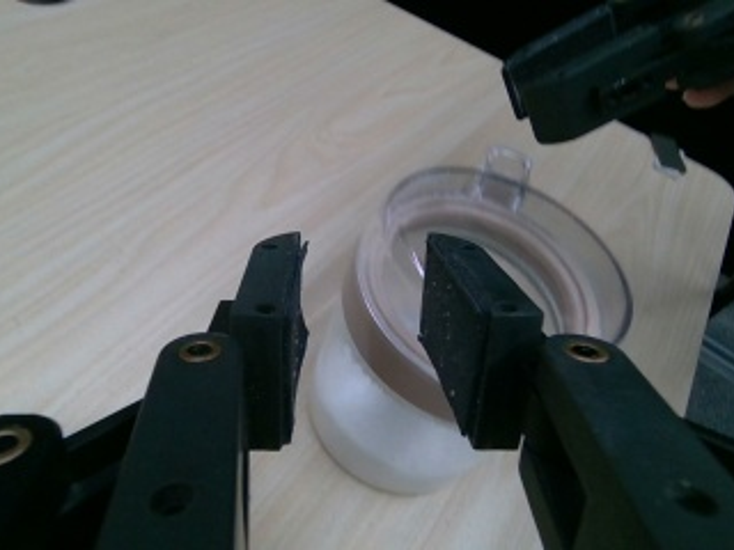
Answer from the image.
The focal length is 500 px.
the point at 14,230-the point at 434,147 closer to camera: The point at 14,230
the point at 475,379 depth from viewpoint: 8.5 cm
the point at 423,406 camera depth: 14.0 cm
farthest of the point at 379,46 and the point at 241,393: The point at 379,46
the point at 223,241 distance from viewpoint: 25.9 cm
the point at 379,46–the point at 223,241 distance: 26.0 cm
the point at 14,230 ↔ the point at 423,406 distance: 21.8 cm
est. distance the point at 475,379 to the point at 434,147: 29.3 cm
